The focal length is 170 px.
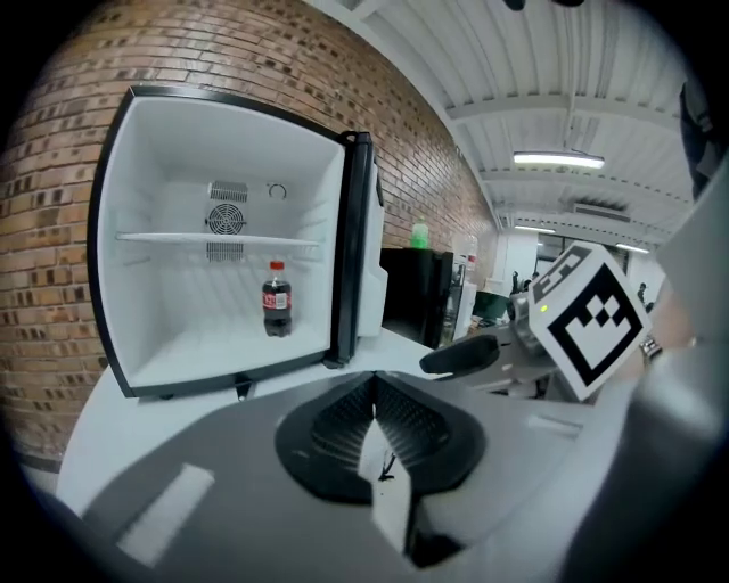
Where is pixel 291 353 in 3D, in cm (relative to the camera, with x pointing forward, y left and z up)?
(30.5, 15.0, -12.7)

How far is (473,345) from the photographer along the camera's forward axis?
170mm

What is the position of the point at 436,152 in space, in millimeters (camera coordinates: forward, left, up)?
(1231, -604, 1211)

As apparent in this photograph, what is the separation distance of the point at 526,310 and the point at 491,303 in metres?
2.82

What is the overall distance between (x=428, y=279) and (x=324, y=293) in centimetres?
51.2

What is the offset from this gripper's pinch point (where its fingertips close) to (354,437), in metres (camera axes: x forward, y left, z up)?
(-0.027, 0.016, -0.035)

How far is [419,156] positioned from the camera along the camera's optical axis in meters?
1.07

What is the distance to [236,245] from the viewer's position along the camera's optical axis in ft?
1.17

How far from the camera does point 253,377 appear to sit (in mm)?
253

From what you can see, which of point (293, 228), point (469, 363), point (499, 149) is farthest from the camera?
point (499, 149)

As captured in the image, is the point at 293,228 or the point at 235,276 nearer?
the point at 235,276

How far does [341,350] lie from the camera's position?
34.0 centimetres

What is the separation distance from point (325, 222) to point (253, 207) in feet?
0.72

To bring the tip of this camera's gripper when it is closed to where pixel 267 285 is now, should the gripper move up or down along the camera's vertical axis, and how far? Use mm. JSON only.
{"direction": "up", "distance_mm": 60}

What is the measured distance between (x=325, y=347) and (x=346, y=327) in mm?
72

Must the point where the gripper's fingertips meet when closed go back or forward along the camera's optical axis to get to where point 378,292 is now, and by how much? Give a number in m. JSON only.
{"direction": "forward", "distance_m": 0.246}

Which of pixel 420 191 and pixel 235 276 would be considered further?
pixel 420 191

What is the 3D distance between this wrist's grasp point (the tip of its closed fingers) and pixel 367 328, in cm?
26.5

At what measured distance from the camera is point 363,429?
0.309 feet

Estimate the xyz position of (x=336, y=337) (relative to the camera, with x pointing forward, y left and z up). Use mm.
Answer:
(351, 67, -104)

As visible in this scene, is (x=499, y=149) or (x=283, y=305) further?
(x=499, y=149)

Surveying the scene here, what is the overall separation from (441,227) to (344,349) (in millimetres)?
1565

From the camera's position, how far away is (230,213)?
319 millimetres

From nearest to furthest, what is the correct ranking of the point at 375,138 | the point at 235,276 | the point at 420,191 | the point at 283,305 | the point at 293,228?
the point at 283,305
the point at 235,276
the point at 293,228
the point at 375,138
the point at 420,191

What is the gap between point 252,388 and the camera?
0.25m

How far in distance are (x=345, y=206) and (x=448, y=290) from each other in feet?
1.75

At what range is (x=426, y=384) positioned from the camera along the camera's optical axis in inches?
3.34
